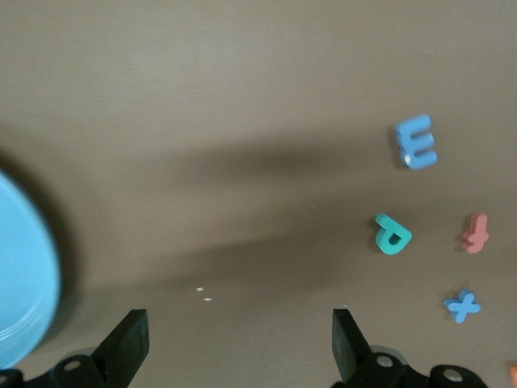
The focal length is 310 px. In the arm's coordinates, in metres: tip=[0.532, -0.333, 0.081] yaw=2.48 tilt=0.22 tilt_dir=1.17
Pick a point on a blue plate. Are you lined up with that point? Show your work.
Blue plate: pixel (29, 264)
Spot straight below the gripper: (241, 243)
Offset right in the picture ≈ -0.154 m
Offset up in the picture ≈ -0.002 m
Picture right, in the arm's axes = (cos(yaw), sin(yaw)) = (cos(2.48), sin(2.48)) = (-0.789, 0.614)
Picture up, in the arm's axes = (-sin(yaw), cos(yaw)) = (-0.614, -0.789)
Move = offset right × picture right + offset up × picture up = -0.154 × (-0.789, 0.614) + (-0.002) × (-0.614, -0.789) = (0.123, -0.093) m
Target = tip + move = (0.532, -0.333) + (0.123, -0.093) = (0.655, -0.426) m
Length of the move = √(0.123² + (-0.093)²) = 0.154 m
Lined up (within 0.02 m)? 0.154 ≥ 0.02, so no
